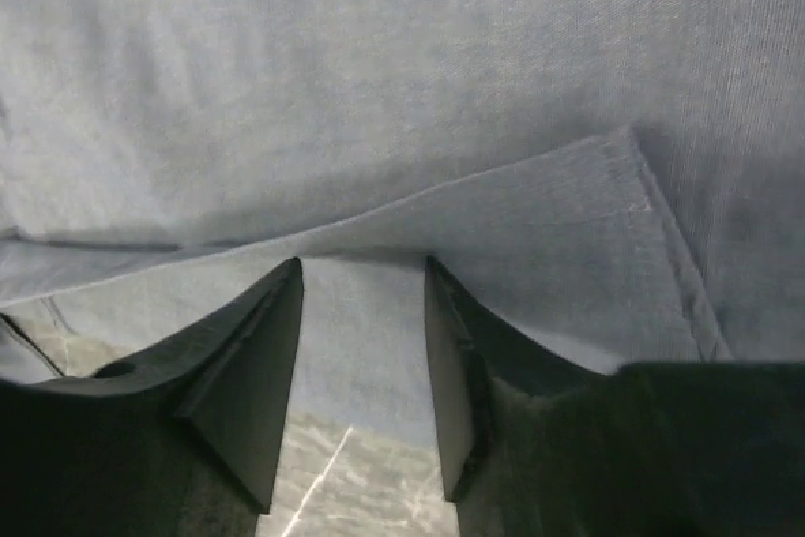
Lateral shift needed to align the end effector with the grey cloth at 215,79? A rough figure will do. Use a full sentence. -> Taken left-right from the claw, the grey cloth at 215,79 is located 2 in left.
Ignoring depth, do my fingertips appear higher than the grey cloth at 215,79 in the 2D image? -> No.
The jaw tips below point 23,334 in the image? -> No.
